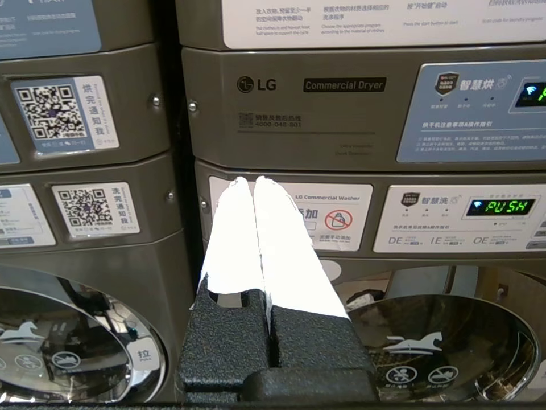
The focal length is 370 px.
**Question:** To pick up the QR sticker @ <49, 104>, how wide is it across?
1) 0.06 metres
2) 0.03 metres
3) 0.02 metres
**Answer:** 1) 0.06 metres

